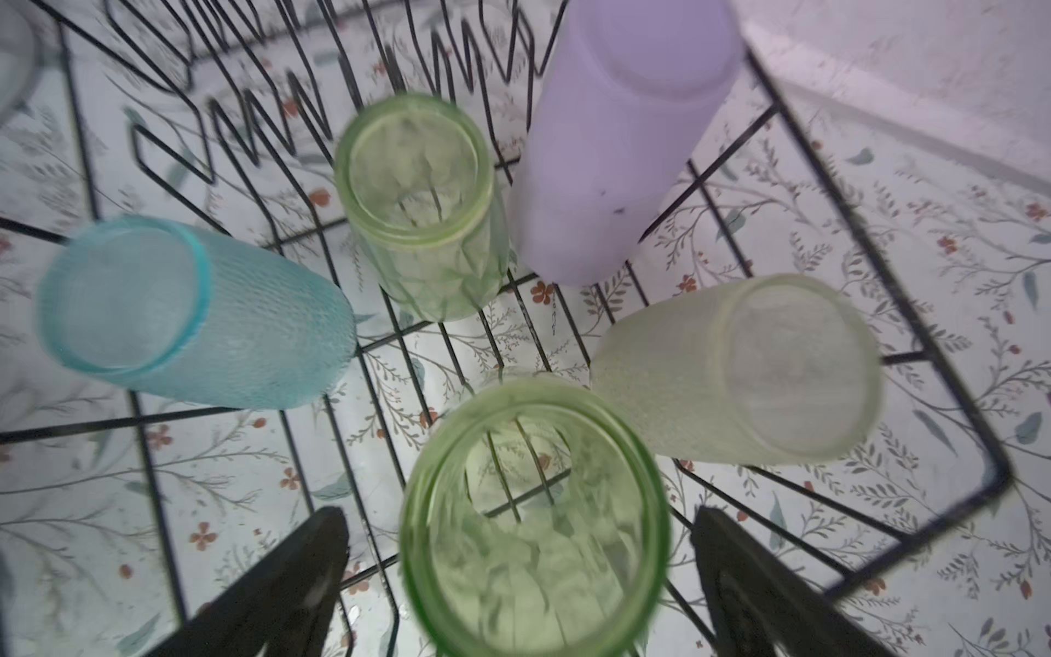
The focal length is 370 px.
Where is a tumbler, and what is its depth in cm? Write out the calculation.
Position in the image: (173, 311)
Edges: (176, 398), (218, 234)
Apparent size = √((218 − 176)² + (398 − 234)²) = 169 px
Actual size ≈ 5.9 cm
Depth = focal length × actual size ÷ apparent size = 370 × 5.9 ÷ 169 = 12.9 cm
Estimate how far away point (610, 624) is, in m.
0.077
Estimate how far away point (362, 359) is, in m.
0.241
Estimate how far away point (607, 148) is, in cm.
13.0
